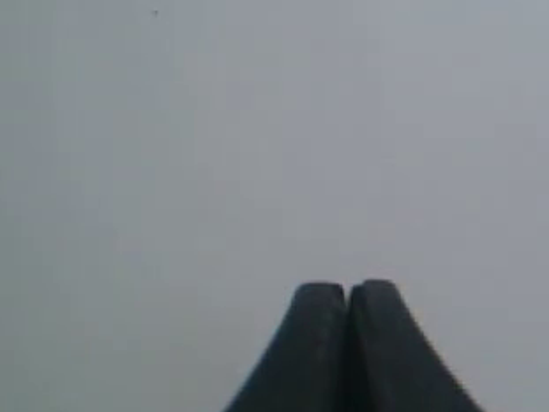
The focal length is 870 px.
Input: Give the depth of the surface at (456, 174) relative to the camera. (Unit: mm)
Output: 668
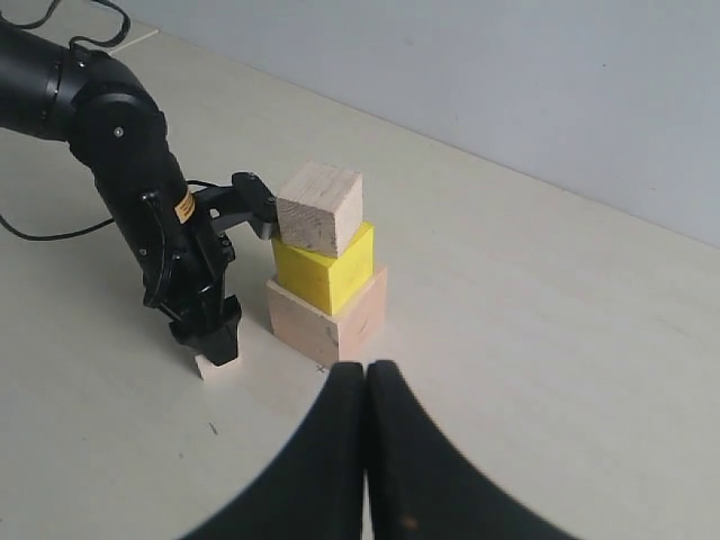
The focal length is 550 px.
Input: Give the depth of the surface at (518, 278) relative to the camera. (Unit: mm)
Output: 600
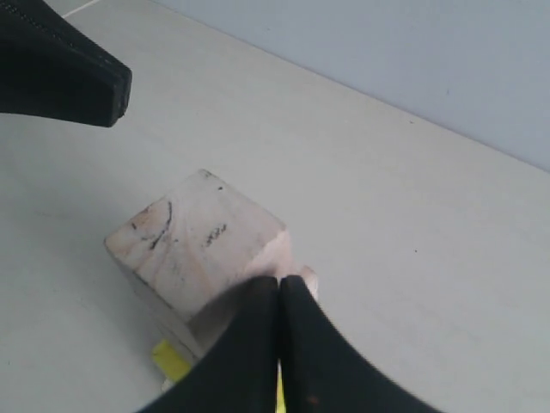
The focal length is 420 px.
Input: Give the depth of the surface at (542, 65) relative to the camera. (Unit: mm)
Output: 373
